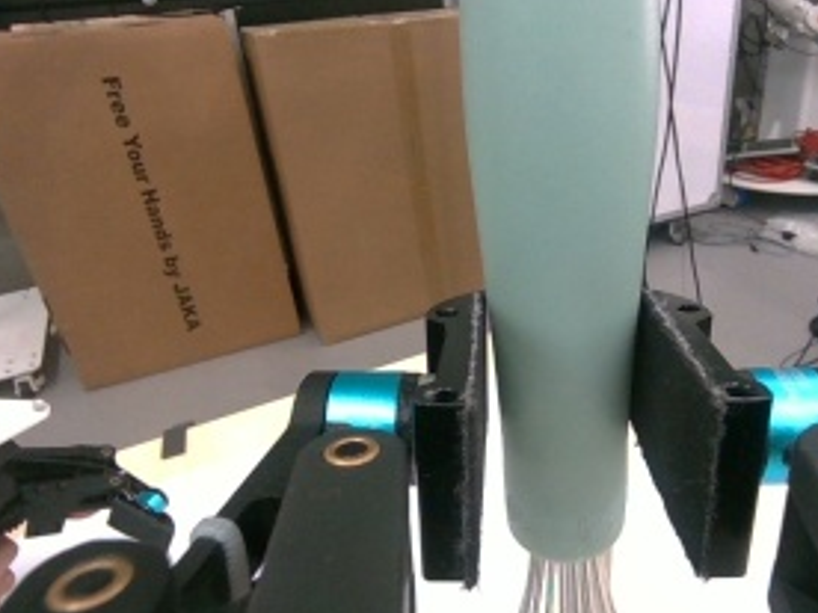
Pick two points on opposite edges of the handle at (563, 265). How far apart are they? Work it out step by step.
Physical size ≈ 2.2 cm
Edges: (484, 265), (641, 265)
Size in pixels = 641 − 484 = 157 px
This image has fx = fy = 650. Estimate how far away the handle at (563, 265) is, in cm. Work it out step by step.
Depth = focal length × physical size ÷ size in pixels = 650 × 2.2 ÷ 157 = 9.1 cm
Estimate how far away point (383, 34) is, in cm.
172.1
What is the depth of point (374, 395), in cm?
8.5
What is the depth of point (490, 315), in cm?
9.7
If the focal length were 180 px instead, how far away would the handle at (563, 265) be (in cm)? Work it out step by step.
Depth = focal length × physical size ÷ size in pixels = 180 × 2.2 ÷ 157 = 2.5 cm
